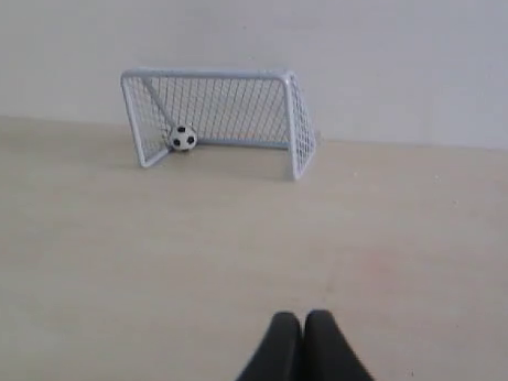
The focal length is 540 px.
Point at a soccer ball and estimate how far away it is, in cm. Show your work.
Position in the image: (182, 139)
Endpoints: (169, 138), (196, 138)
Apparent span = 196 - 169 = 27 px
True span: about 3.5 cm
Distance from the camera = focal length * true span / apparent span = 540 * 3.5 / 27 = 70.0 cm
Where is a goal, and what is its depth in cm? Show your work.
Position in the image: (234, 107)
Endpoints: (130, 122), (311, 125)
Apparent span = sqrt((311 - 130)^2 + (125 - 122)^2) = 181 px
True span: about 21.3 cm
Distance from the camera = focal length * true span / apparent span = 540 * 21.3 / 181 = 63.5 cm
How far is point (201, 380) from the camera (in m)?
0.368
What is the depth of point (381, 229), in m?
0.518
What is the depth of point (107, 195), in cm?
61.4
